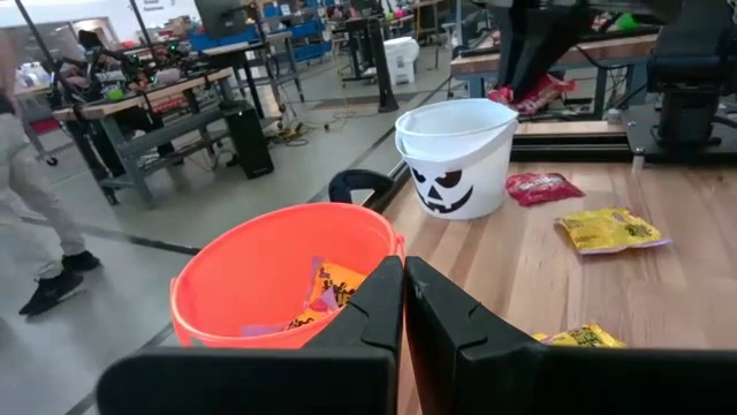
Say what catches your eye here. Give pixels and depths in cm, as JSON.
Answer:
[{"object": "white bucket", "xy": [456, 161], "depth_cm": 41.1}]

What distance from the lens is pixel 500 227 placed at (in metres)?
0.435

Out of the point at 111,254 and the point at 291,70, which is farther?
the point at 291,70

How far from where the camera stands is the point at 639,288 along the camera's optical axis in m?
0.317

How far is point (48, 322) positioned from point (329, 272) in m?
2.325

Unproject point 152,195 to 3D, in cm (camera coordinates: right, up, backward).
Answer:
(-190.1, 13.4, -322.6)

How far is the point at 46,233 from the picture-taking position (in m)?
2.789

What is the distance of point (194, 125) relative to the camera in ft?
10.952

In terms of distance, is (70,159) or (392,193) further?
(70,159)

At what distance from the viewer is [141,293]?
6.511ft

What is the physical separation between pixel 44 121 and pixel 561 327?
6471 mm

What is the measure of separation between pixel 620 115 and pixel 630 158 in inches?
5.64

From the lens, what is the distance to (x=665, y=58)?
1.454ft

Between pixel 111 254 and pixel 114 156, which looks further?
pixel 114 156

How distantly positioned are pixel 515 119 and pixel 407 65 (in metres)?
4.967

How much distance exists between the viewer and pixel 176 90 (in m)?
3.221

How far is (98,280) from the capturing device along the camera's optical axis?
7.150 feet

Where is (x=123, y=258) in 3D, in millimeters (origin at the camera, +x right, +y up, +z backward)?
(-1574, -306, -2355)
